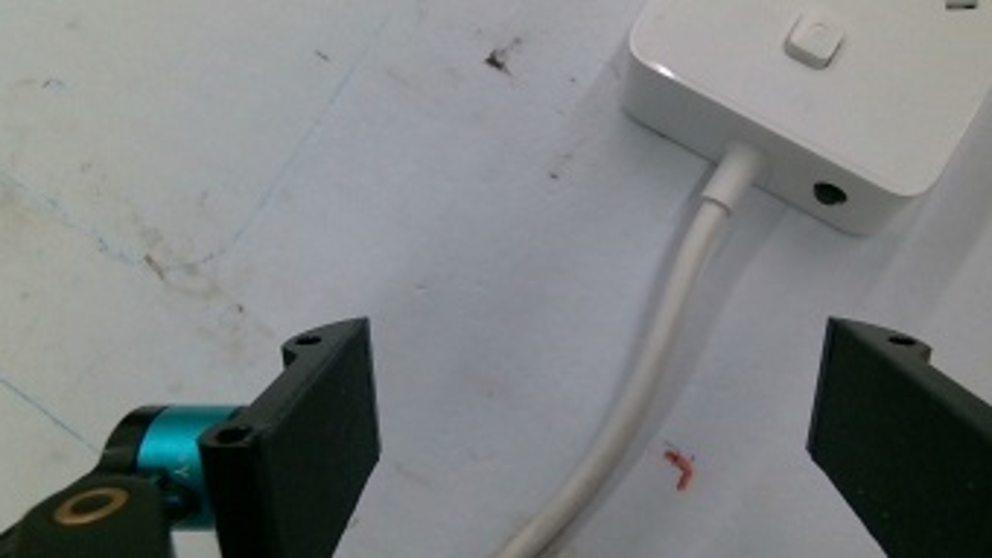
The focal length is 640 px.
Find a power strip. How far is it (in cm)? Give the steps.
Location: (847, 83)
Edge pixels: (637, 116), (973, 116)
Span in the image = 973 - 637 = 336 px
Real span ≈ 8.5 cm
Depth = focal length · real span / span in the image = 640 · 8.5 / 336 = 16.2 cm
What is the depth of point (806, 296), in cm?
18.0
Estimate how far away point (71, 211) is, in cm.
20.7
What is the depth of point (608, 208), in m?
0.190
